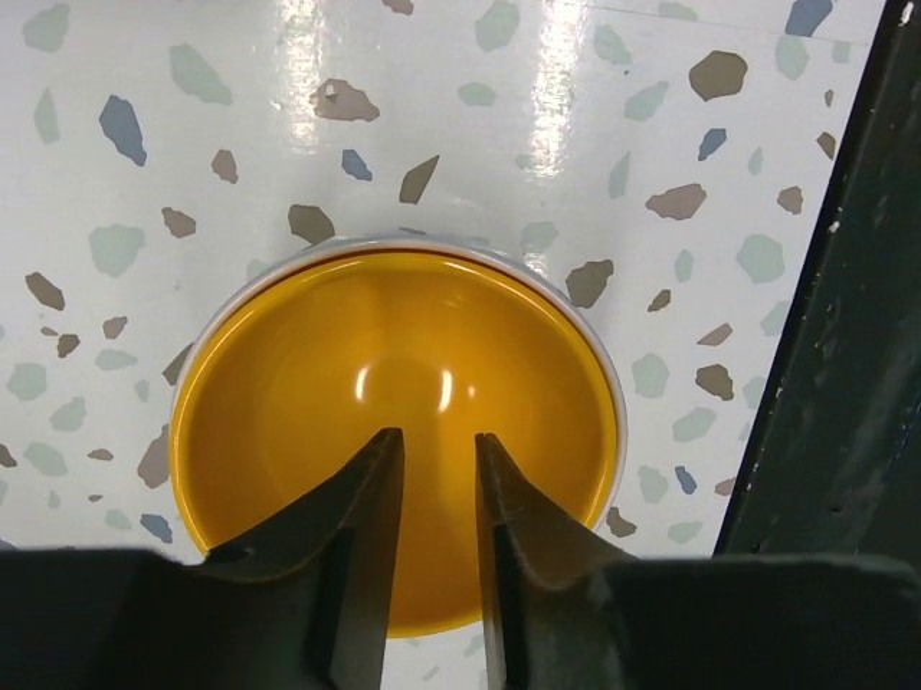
Seen from the camera, the yellow bowl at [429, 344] lies at a depth of 18 cm.
